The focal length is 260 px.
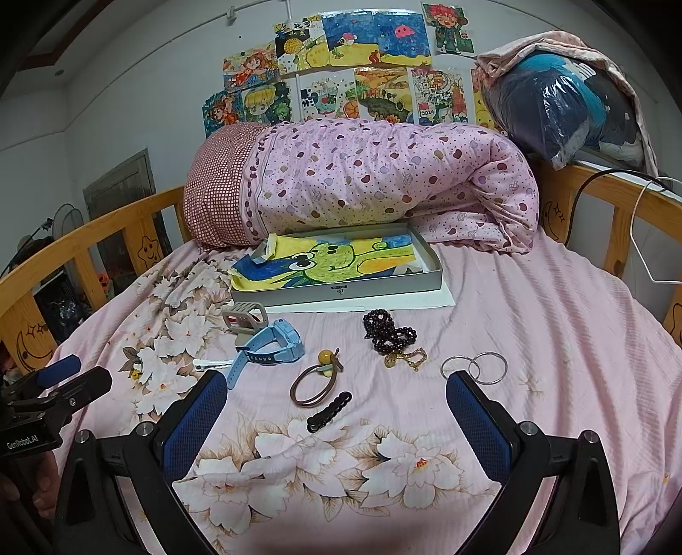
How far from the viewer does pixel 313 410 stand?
238 millimetres

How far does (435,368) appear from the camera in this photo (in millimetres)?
260

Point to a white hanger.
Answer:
[631,235]

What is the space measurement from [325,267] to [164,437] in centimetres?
46.4

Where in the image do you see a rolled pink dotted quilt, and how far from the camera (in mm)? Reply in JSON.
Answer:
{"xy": [384, 184], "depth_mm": 477}

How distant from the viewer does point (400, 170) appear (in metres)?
0.458

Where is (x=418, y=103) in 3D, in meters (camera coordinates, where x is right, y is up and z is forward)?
(0.387, 0.913, 0.941)

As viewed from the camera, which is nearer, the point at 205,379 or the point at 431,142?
the point at 205,379

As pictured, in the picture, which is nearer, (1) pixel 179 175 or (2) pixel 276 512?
(2) pixel 276 512

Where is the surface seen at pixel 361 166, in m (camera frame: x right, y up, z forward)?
(0.052, 0.270, 0.494)

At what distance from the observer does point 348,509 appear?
148 mm

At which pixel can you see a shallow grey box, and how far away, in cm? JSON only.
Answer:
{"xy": [341, 291], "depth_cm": 39.8}

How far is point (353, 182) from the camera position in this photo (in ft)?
1.625

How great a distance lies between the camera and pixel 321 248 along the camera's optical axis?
1.930 feet

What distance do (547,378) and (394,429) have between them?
0.171 m

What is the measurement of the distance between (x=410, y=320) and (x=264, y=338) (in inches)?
7.58

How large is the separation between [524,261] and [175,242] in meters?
1.870

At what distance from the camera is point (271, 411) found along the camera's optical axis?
0.241 metres

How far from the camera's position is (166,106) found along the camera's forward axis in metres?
0.977

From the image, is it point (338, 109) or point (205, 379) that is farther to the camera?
point (338, 109)
